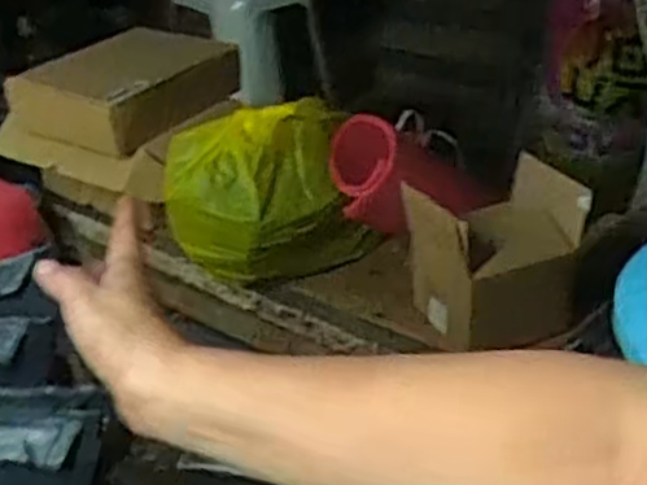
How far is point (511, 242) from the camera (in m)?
0.899
